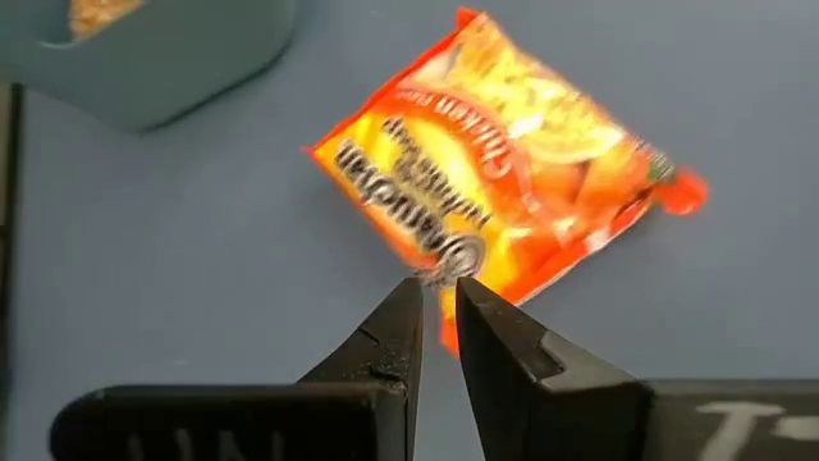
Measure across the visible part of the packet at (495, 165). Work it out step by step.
Real size ≈ 10.2 cm
Endpoints: (388, 241), (590, 100)
Size in pixels = √((590 - 388)² + (241 - 100)²) = 246 px
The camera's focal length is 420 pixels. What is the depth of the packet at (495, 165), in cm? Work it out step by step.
Distance from the camera = focal length × real size / size in pixels = 420 × 10.2 / 246 = 17.4 cm
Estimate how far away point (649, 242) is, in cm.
17.0
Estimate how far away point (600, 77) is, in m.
0.201
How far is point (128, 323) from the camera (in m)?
0.236
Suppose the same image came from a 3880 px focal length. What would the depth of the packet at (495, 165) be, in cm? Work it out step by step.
Distance from the camera = focal length × real size / size in pixels = 3880 × 10.2 / 246 = 160.9 cm
